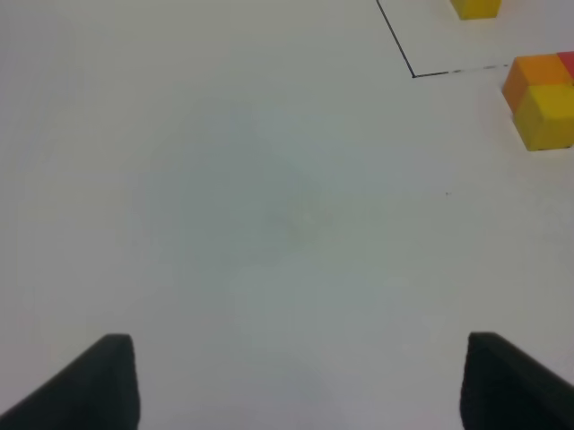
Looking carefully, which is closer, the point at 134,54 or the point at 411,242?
the point at 411,242

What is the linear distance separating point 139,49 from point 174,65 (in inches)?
1.84

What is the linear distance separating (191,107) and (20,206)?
0.17m

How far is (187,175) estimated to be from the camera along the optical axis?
0.47 metres

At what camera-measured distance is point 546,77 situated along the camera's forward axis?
1.548ft

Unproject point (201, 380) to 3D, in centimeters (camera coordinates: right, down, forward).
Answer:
(-5.6, 11.0, 35.9)

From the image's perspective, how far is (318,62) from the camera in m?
0.55

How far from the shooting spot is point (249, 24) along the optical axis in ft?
1.92

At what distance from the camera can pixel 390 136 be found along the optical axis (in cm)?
48.5

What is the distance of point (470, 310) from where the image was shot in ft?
1.26

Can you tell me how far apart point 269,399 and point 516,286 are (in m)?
0.19

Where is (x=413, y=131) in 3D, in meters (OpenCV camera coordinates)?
(0.114, -0.072, 0.488)

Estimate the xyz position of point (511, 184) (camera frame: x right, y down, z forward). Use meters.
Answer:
(0.184, -0.022, 0.450)

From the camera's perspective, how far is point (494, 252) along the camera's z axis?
1.353ft

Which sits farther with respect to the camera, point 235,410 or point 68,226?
point 68,226

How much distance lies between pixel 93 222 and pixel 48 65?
21.1cm

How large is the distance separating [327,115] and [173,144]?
0.14m

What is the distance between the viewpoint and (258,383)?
0.36 metres

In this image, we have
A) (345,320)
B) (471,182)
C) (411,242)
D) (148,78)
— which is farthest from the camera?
(148,78)

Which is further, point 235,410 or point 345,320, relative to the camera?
point 345,320

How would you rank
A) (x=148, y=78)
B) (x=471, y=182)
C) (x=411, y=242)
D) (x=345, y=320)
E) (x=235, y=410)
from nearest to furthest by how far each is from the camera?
1. (x=235, y=410)
2. (x=345, y=320)
3. (x=411, y=242)
4. (x=471, y=182)
5. (x=148, y=78)

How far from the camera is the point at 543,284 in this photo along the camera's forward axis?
1.298 feet

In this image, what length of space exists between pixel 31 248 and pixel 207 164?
0.502 ft
